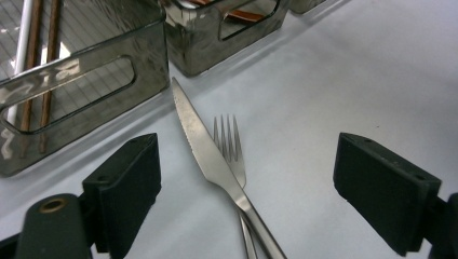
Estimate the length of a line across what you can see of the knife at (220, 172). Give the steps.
Real span ≈ 2.0 cm
Opposite edges: (207, 181), (229, 167)
Apparent span = √((229 − 207)² + (181 − 167)²) = 26 px
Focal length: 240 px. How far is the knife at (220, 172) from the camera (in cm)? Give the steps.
Depth = focal length × real span / apparent span = 240 × 2.0 / 26 = 18.5 cm
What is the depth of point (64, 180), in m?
0.18
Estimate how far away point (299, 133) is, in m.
0.22
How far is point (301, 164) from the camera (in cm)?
20.8
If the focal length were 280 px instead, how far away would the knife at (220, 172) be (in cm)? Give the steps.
Depth = focal length × real span / apparent span = 280 × 2.0 / 26 = 21.5 cm
